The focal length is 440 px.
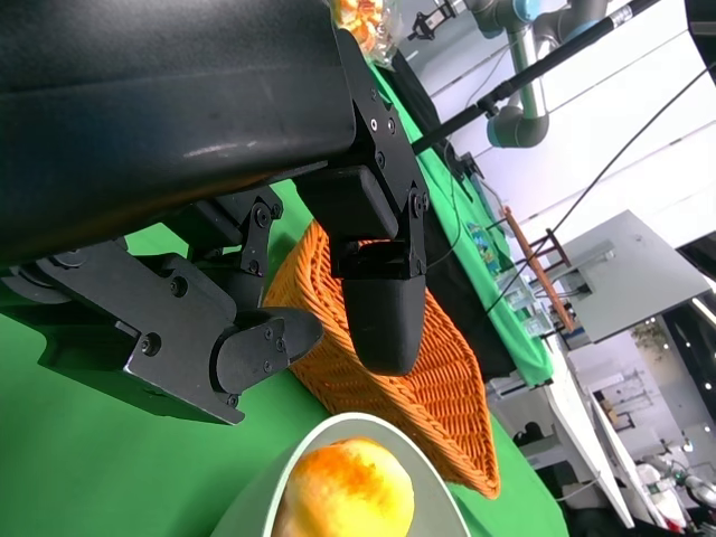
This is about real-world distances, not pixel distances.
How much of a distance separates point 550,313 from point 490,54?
3.530ft

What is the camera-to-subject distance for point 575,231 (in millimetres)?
2008

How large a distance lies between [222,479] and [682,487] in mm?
2624

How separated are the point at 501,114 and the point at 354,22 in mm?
834

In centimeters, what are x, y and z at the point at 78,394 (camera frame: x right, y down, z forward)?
(-14.8, 6.4, 22.2)

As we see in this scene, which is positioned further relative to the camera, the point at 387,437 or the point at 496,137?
the point at 496,137

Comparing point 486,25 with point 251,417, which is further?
point 486,25

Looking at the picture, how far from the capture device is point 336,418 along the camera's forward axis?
231 millimetres

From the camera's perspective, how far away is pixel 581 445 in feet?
4.129

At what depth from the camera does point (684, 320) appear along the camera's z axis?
4.880 meters

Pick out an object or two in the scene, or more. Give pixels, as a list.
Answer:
- basket (414,392)

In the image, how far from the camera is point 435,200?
0.911m

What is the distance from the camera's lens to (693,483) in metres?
2.049

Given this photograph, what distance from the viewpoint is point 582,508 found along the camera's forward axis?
1.718 meters

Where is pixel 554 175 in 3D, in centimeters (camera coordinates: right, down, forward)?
(83.6, -41.9, 192.9)

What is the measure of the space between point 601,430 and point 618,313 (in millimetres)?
1321

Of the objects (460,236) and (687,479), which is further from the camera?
(687,479)

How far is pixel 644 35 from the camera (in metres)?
1.663
